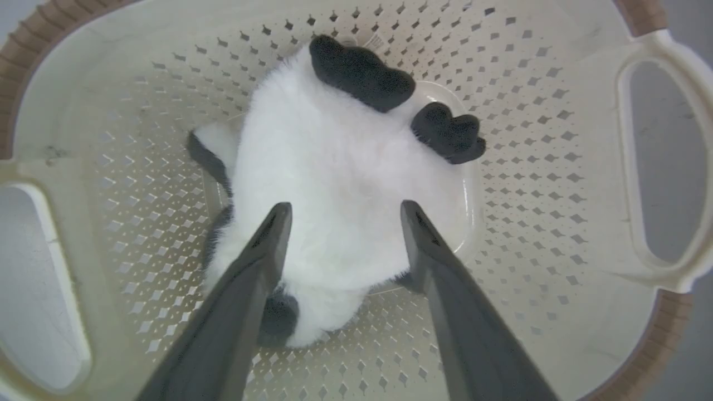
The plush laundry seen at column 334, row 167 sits 14.0 cm from the camera.
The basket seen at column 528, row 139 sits 19.9 cm from the camera.
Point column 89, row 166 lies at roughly 13.5 cm from the camera.
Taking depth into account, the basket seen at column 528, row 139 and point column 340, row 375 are 21.4 cm apart.
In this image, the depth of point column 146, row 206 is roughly 16.5 cm.
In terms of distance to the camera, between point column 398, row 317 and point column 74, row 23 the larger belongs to point column 398, row 317.
